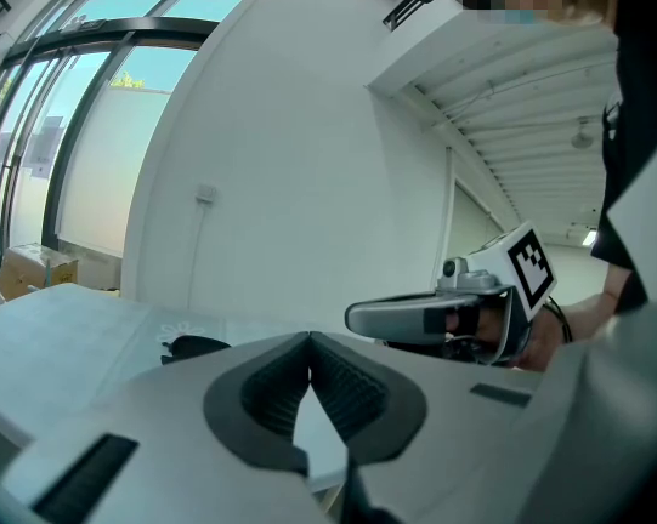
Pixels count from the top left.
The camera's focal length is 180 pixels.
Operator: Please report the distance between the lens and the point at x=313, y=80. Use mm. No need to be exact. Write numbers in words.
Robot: Eight hundred eighty-six millimetres.
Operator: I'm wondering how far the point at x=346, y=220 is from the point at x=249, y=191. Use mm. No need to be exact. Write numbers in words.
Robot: Six hundred thirteen millimetres.
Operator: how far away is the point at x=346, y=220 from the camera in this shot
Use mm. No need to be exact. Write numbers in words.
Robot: One thousand one hundred forty-nine millimetres.
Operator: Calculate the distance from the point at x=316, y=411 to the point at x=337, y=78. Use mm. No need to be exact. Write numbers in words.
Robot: One thousand seven hundred fifty-seven millimetres.
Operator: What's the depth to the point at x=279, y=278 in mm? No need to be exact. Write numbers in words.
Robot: One thousand fourteen millimetres.
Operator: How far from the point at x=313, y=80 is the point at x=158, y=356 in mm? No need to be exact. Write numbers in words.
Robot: One thousand six hundred millimetres.
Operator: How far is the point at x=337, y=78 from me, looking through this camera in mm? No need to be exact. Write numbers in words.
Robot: Nine hundred fifty-two millimetres.
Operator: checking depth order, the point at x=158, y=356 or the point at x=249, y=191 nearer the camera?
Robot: The point at x=158, y=356.
